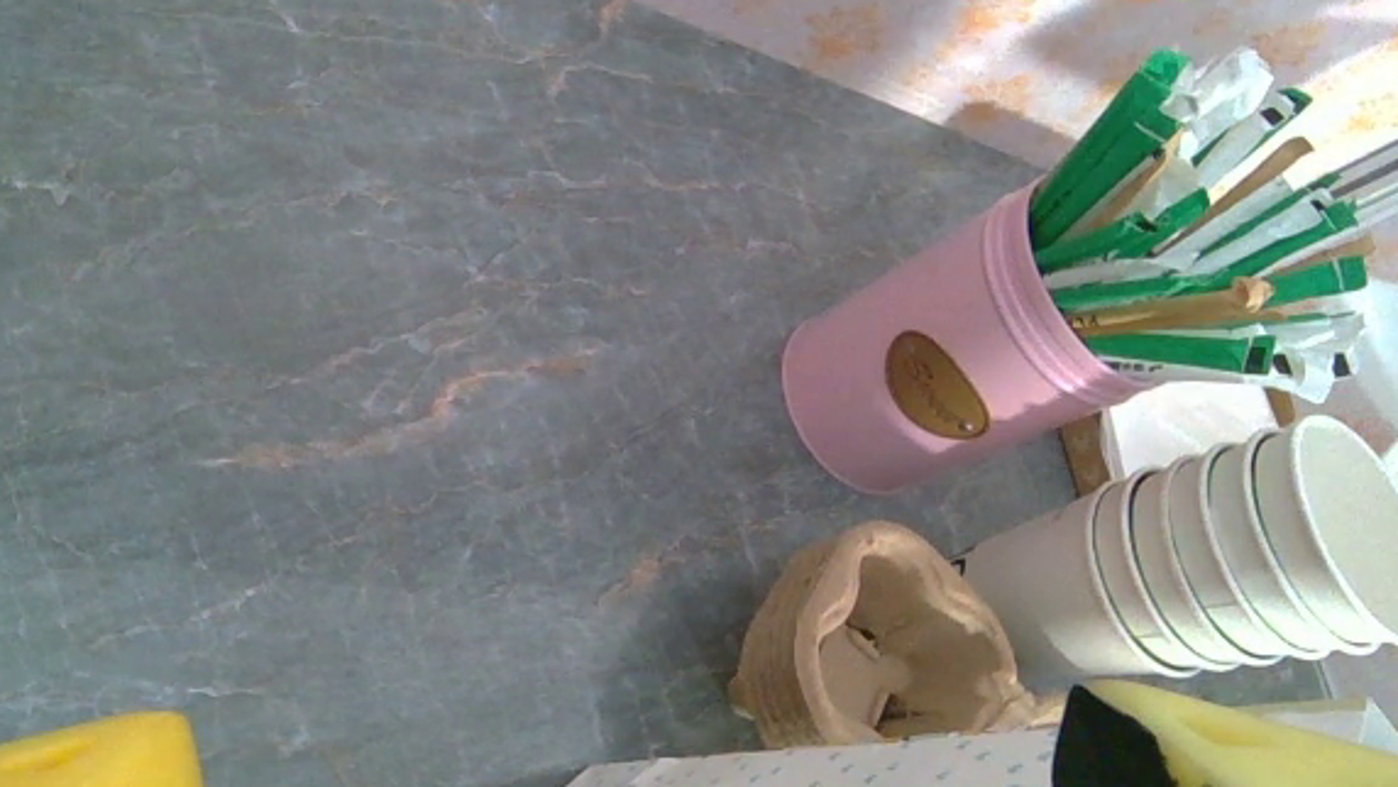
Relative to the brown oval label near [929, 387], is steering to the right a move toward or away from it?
toward
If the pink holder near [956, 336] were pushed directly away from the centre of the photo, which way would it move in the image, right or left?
right
